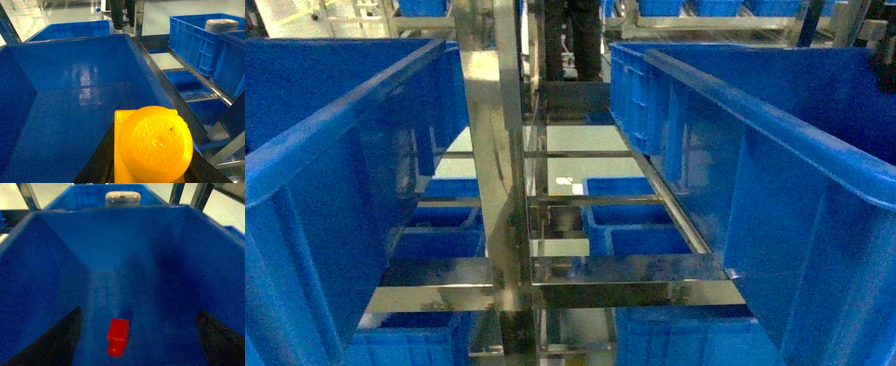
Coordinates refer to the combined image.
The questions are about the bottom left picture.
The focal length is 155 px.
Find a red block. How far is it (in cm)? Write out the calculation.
Location: (117, 336)
Opposite edges: (107, 336), (127, 339)
Span in pixels = sqrt((127 - 107)^2 + (339 - 336)^2) = 20 px
True span: about 3.2 cm
Depth = focal length * true span / span in pixels = 155 * 3.2 / 20 = 24.8 cm
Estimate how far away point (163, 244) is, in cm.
39.3
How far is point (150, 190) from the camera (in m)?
0.593
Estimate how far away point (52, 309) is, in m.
0.329
